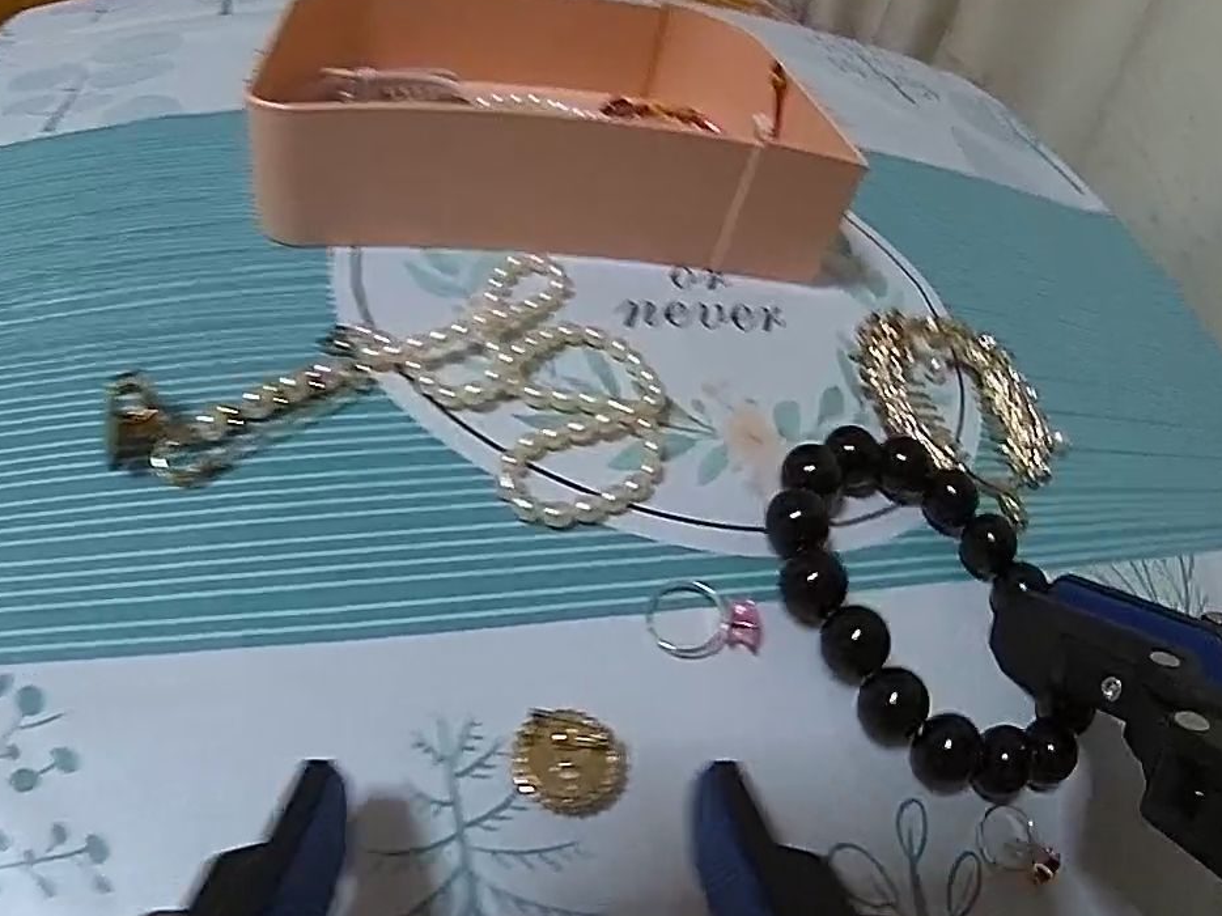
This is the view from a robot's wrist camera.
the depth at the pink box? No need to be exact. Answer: Approximately 19 centimeters
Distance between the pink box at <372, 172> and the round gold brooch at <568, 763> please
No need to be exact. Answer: Approximately 16 centimeters
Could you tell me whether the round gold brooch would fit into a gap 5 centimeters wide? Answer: Yep
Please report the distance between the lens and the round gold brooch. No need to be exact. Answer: Approximately 14 centimeters
